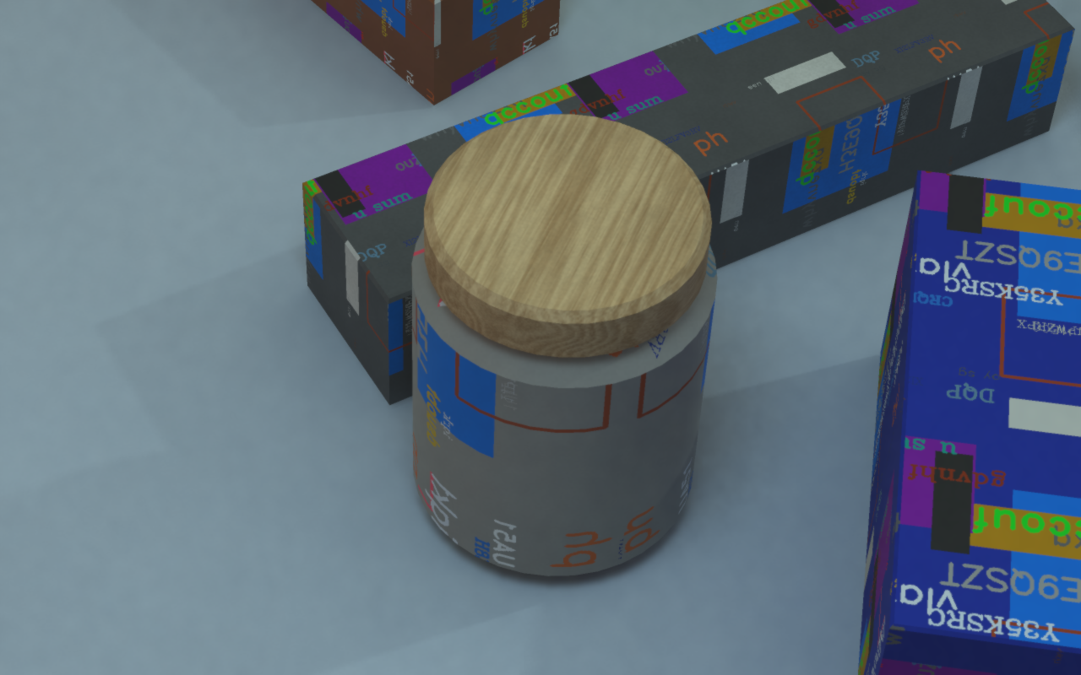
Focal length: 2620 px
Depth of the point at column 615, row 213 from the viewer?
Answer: 57.2cm
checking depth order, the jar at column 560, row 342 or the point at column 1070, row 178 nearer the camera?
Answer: the jar at column 560, row 342
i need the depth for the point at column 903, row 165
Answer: 70.2cm
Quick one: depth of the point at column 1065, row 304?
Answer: 59.5cm
